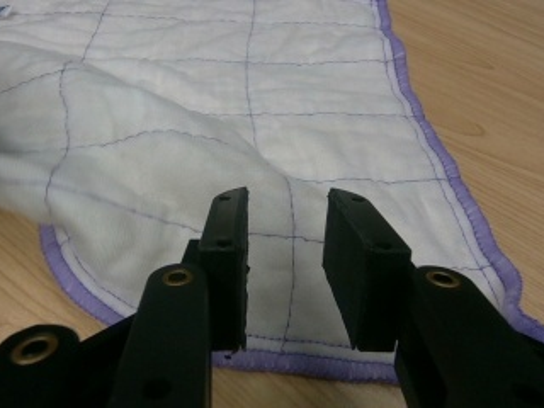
**Question:** How far would I have to move to get from the flat cloth at column 249, row 94 to pixel column 72, row 153 in a straight line? I need it in inches.
**Answer:** 3.9in

**Question:** How far would I have to move to get from pixel column 517, row 277 to pixel column 444, row 172 in a straight line? I need it in inches.
**Answer:** 2.2in

**Question:** How far would I have to move to get from pixel column 366, row 22 to pixel column 485, row 191 in a straight line? I need it in inches.
**Answer:** 5.6in

**Question:** How far would I have to move to get from pixel column 228, row 385 to pixel column 379, row 65 in a straight line? I need it in inches.
**Answer:** 8.0in

